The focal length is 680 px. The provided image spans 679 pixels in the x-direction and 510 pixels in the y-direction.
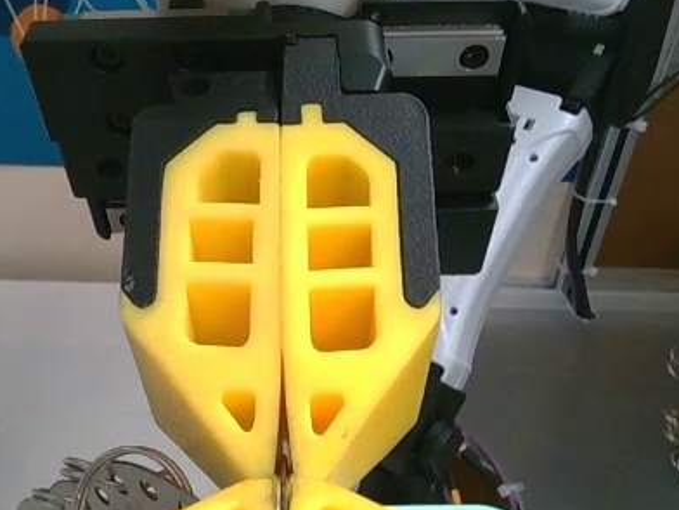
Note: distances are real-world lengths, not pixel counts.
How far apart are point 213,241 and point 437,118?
0.065 meters

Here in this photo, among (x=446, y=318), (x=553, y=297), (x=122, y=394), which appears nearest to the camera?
(x=446, y=318)

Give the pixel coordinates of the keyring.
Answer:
(281,484)

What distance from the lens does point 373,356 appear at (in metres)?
0.103

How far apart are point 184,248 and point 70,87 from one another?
0.050m

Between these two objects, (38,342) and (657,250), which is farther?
(657,250)

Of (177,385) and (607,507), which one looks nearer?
(177,385)

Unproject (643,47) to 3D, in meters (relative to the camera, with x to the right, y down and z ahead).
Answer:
(0.181, -0.124, 0.427)

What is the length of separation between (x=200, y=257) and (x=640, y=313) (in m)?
0.750

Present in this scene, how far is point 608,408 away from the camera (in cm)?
64.1

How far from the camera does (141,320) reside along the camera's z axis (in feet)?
0.337

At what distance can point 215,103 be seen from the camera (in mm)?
120

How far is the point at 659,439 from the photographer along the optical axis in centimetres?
61.3

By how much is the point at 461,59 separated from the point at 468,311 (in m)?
0.297

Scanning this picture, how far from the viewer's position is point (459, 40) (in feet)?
0.461

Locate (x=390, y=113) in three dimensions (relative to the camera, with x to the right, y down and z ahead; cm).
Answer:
(0.9, -2.4, 12.0)

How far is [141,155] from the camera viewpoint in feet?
0.376

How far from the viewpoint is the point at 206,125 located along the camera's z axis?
117mm

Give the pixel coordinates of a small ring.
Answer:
(80, 505)
